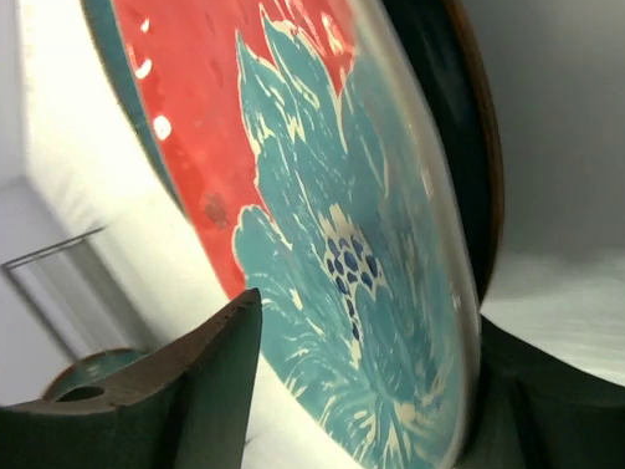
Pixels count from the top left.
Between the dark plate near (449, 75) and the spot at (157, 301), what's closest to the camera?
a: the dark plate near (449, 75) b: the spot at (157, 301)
a
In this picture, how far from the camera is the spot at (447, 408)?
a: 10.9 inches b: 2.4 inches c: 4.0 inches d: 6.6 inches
c
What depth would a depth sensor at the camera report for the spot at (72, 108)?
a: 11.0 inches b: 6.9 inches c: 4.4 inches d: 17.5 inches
d
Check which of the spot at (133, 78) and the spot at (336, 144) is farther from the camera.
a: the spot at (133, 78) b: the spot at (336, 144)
a
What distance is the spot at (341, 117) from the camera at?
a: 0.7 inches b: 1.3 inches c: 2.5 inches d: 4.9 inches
d
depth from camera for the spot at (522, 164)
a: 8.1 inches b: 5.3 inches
b
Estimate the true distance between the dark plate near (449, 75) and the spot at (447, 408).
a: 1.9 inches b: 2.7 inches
b
